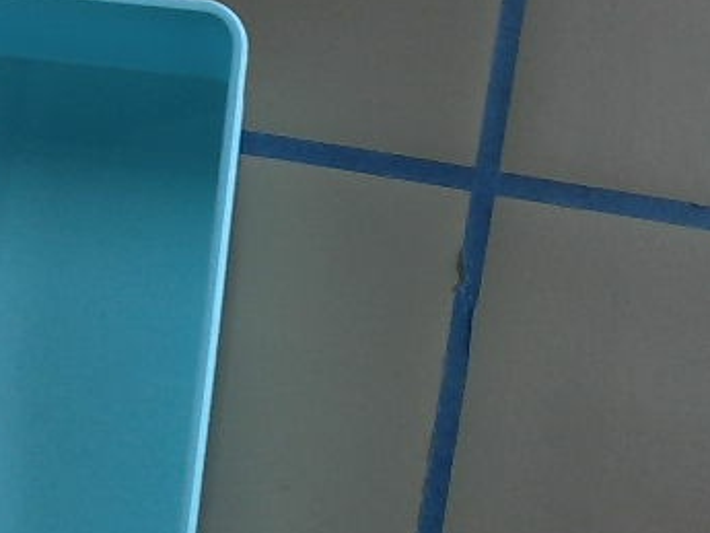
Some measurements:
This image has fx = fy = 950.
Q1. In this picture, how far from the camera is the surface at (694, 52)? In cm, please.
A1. around 40.3 cm

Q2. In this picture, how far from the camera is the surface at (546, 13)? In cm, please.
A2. around 40.1 cm

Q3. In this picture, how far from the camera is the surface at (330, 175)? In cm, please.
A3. around 40.1 cm

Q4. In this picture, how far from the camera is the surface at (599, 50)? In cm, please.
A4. around 40.2 cm

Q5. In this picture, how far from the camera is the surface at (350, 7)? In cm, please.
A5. around 39.8 cm

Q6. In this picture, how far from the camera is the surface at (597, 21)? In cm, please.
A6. around 40.2 cm

